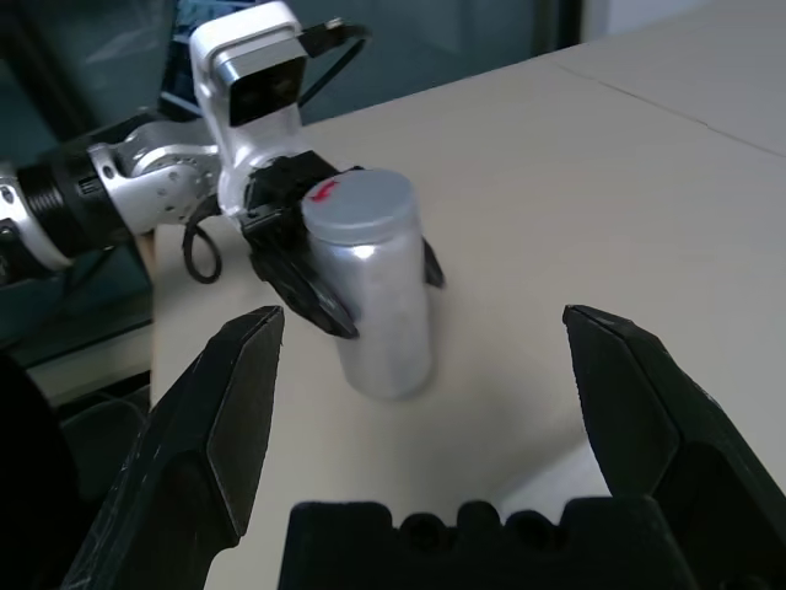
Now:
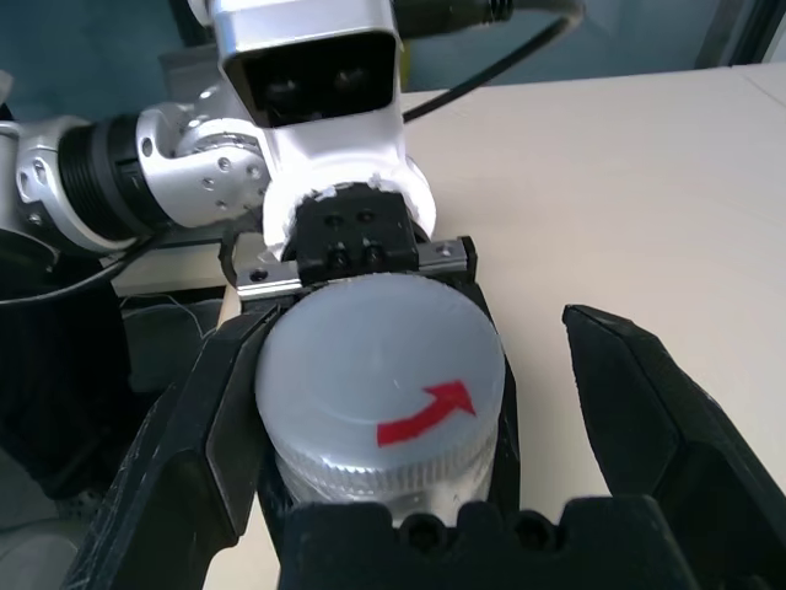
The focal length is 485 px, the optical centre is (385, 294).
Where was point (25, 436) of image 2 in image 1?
out of view
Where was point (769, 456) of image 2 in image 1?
[634, 308]
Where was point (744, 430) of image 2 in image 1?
[615, 298]
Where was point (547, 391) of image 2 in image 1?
[467, 316]
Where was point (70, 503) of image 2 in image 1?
out of view
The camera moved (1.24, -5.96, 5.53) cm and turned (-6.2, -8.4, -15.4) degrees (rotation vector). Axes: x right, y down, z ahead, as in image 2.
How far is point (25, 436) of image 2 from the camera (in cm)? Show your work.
Match in image 1: out of view, so can't triangulate
Depth by eye ≈ 71.7 cm
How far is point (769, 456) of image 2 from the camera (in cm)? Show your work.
Match in image 1: (634, 308)
Lens distortion: small
Corrected for the turn = (634, 308) rotated by (6.2, 8.4, 15.4) degrees = (722, 336)
Parallax in y = 336 − 456 = -120 px
Pixels from centre = 336 − 294 = 42 px
Depth = (focal length × move down − pixels from centre × move ahead) ÷ parallax = (485 × (-5.96) − 42 × 5.53) ÷ (-120) = (-2890.6 − 232.26) ÷ (-120) = -3122.86 ÷ (-120) = 26.0 cm
